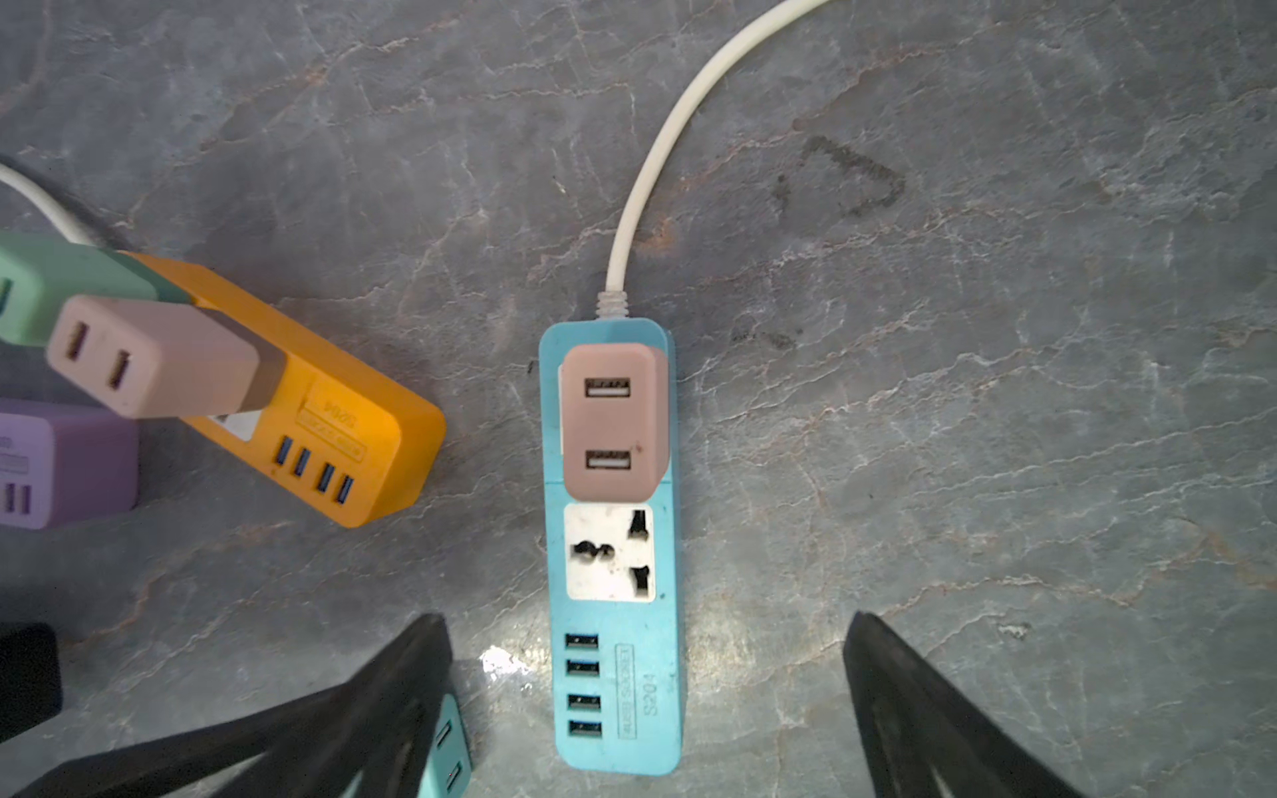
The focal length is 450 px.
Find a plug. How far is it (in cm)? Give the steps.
Pixel: (613, 420)
Opposite edges: (613, 344), (616, 502)
Span in pixels = √((616 − 613)² + (502 − 344)²) = 158 px
Actual span ≈ 3.9 cm
Depth = focal length × actual span ÷ span in pixels = 450 × 3.9 ÷ 158 = 11.1 cm
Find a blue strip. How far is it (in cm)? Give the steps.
Pixel: (666, 623)
Opposite edges: (547, 547), (675, 542)
Span in pixels = √((675 − 547)² + (547 − 542)²) = 128 px
Actual span ≈ 4.8 cm
Depth = focal length × actual span ÷ span in pixels = 450 × 4.8 ÷ 128 = 16.9 cm
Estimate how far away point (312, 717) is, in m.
0.068
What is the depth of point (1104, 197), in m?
0.168
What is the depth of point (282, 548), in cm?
22.1
